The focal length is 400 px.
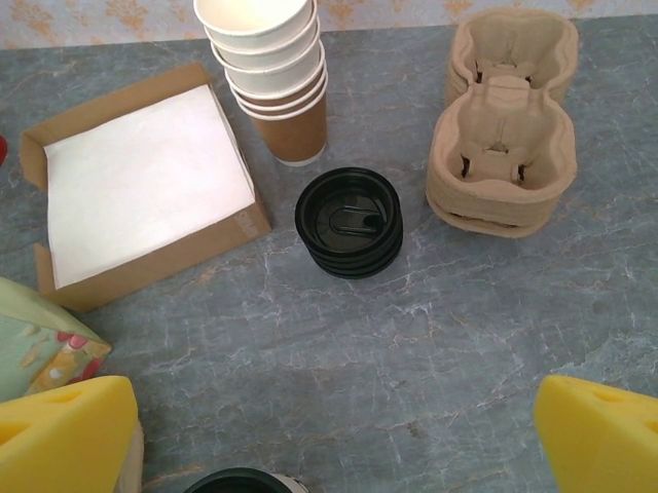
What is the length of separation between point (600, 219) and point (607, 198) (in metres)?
0.025

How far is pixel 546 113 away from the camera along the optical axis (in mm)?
320

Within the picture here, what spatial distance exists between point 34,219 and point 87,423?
0.477 metres

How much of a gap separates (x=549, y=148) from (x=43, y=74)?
64.1cm

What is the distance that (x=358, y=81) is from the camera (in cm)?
48.3

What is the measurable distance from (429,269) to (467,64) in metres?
0.190

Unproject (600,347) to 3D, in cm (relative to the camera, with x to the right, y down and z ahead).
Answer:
(22.3, 8.7, 33.1)

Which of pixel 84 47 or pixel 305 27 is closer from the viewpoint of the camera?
pixel 305 27

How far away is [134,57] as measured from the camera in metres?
0.547

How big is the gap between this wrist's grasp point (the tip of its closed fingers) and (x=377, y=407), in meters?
0.261

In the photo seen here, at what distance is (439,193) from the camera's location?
324 mm

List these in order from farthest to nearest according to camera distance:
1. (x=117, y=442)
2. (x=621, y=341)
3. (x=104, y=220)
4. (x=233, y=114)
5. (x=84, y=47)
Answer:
1. (x=84, y=47)
2. (x=233, y=114)
3. (x=104, y=220)
4. (x=621, y=341)
5. (x=117, y=442)

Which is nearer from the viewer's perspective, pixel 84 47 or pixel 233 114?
pixel 233 114

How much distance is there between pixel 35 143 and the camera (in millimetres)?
441

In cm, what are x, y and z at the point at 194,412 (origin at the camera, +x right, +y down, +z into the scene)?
(-11.9, 14.6, 34.5)

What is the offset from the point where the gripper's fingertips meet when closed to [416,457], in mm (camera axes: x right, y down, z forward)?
(65, 133, 219)

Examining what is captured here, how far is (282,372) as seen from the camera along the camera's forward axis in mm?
351

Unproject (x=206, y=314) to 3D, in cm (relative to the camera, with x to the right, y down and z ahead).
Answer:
(-12.1, 6.8, 38.1)

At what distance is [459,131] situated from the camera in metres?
0.328

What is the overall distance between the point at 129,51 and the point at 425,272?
0.505 m

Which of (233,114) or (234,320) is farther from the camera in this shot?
(233,114)

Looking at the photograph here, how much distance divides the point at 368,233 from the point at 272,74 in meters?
0.148

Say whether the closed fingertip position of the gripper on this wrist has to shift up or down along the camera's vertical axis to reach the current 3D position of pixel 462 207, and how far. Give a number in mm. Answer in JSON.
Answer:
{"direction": "up", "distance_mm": 63}

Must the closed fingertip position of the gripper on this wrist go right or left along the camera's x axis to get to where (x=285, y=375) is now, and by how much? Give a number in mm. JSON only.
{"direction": "left", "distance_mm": 42}

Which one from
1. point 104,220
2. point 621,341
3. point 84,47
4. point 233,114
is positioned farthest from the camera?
point 84,47

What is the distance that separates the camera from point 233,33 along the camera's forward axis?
27.0cm

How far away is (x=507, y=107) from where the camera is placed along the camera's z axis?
33.0 centimetres
